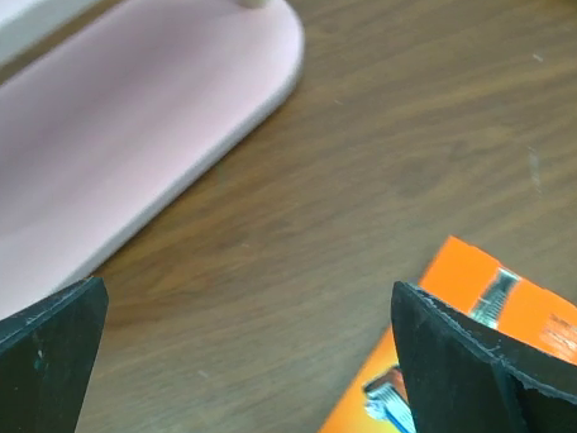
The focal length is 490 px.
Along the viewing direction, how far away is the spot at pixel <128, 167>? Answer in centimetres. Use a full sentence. Looking through the camera, the spot at pixel <128, 167> is about 35.3 centimeters away.
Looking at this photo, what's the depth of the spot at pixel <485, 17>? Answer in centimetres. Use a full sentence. From where the picture was taken, the spot at pixel <485, 17> is about 45.4 centimeters away.
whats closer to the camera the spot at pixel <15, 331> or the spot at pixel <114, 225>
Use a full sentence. Measured from the camera, the closer of the spot at pixel <15, 331> and the spot at pixel <114, 225> is the spot at pixel <15, 331>.
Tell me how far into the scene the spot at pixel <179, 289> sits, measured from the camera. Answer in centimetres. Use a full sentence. The depth of the spot at pixel <179, 289> is 33.7 centimeters.
